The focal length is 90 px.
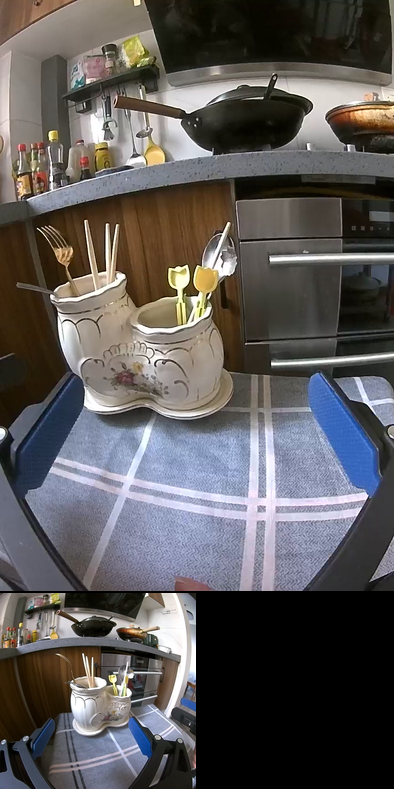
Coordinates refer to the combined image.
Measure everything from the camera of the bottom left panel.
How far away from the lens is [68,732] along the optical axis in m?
0.25

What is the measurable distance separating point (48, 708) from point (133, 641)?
916 mm

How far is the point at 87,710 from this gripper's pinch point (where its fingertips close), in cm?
6.8

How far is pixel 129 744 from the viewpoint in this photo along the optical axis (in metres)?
0.22

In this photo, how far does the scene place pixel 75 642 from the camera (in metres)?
0.38

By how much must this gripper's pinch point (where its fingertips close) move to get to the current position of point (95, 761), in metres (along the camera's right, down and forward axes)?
(0.005, 0.130, 0.045)

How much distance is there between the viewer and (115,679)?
28.6cm

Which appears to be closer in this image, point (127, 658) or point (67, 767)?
point (67, 767)

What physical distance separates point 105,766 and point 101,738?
0.297 feet

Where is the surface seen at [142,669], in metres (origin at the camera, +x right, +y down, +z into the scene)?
(0.327, -0.156, 0.614)

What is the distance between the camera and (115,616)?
0.86 meters

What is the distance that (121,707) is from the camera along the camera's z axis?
233 millimetres

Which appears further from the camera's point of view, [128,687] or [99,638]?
[128,687]

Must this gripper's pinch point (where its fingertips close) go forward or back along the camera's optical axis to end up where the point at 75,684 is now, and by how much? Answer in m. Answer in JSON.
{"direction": "forward", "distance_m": 0.067}

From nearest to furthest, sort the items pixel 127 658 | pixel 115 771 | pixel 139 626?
pixel 115 771, pixel 127 658, pixel 139 626

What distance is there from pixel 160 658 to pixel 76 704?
32.89 inches

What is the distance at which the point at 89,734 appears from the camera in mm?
230

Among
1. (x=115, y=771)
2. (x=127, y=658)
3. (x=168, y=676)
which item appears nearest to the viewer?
(x=115, y=771)

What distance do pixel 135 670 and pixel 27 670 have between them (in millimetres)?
663

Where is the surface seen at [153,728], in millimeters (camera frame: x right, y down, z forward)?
(200, 130, 267)

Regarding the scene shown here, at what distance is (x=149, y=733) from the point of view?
0.243 feet

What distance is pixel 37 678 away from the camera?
0.41 metres

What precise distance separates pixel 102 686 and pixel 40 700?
1.432 ft

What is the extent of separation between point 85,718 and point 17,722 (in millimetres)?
376

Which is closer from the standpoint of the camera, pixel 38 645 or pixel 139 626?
pixel 38 645

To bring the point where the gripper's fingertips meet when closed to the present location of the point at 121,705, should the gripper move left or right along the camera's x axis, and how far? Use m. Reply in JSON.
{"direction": "right", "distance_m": 0.069}

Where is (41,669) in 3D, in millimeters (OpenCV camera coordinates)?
(-285, -111, 401)
